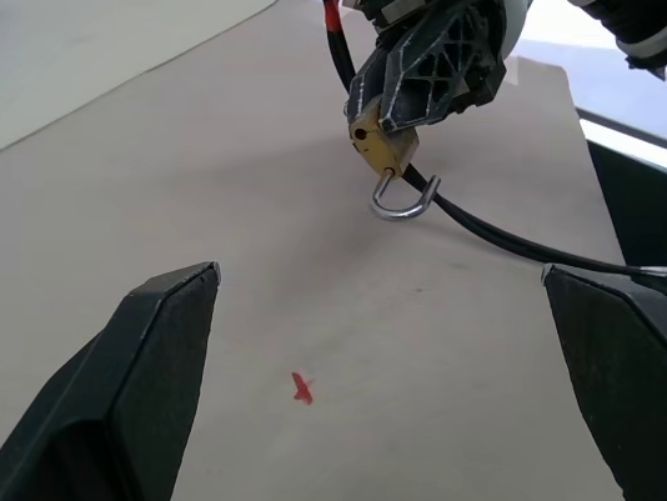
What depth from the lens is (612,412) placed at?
0.077 metres

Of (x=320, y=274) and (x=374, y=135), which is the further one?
(x=320, y=274)

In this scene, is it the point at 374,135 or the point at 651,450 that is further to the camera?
the point at 374,135

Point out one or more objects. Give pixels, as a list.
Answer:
- shackle [406, 198]

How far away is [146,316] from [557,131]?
0.474 m

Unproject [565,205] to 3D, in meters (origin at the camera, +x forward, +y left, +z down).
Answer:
(0.346, -0.164, -0.032)

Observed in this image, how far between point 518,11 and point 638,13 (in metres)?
0.126

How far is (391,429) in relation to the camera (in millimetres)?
187

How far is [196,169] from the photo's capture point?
0.303 meters

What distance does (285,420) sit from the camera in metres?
0.183

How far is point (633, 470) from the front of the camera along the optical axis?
0.071 meters

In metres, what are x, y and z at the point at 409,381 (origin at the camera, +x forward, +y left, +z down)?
(0.206, -0.032, 0.055)

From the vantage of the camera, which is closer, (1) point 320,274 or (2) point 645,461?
(2) point 645,461

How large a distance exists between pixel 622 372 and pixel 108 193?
264 mm

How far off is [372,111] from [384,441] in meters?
0.119

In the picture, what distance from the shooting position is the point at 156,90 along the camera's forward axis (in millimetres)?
377

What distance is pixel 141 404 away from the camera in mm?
66

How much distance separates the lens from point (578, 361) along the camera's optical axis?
0.088 meters
